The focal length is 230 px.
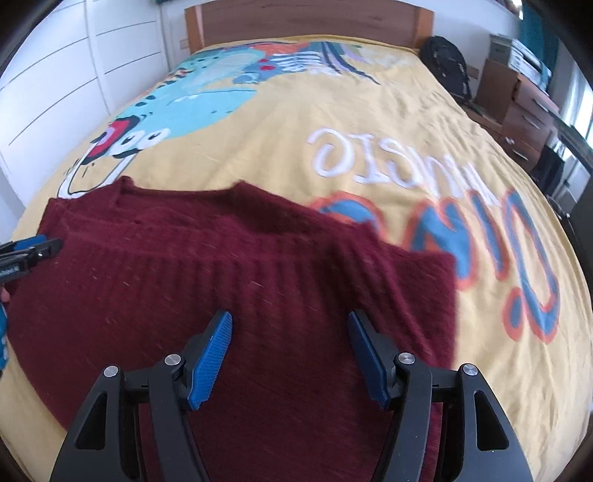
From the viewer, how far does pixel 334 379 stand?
94mm

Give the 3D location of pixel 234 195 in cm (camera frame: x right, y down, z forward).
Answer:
(-4.8, -4.7, 18.4)

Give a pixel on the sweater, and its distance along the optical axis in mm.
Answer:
(222, 274), 127 mm

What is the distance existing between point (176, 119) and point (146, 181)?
0.218m

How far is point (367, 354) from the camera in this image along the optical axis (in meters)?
0.081

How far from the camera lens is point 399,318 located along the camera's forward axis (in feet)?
0.352

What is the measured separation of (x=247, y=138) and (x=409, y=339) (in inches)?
11.24

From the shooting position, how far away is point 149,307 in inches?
4.57

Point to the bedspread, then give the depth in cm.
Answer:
(370, 122), 31.1 cm

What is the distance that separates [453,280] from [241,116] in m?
0.366

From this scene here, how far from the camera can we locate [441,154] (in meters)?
0.268

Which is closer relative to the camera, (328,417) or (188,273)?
(328,417)

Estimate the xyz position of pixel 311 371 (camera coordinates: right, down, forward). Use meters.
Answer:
(0.009, 0.055, 0.097)

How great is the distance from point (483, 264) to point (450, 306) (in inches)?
3.26

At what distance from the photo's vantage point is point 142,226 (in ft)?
0.534

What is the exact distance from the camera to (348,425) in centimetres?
7.9

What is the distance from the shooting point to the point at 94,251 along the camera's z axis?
138 millimetres

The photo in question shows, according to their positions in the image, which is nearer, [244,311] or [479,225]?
[244,311]

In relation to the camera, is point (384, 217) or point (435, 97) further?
point (435, 97)
